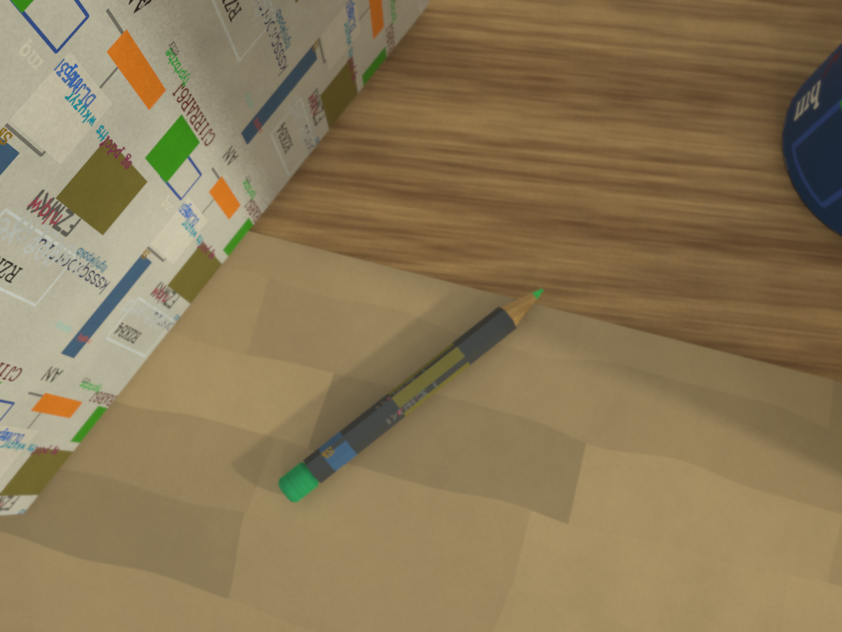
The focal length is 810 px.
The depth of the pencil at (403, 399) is 0.229 m.
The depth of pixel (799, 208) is 0.251 m.
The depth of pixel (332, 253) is 0.245 m.
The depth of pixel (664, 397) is 0.236 m.
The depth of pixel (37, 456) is 0.214 m.
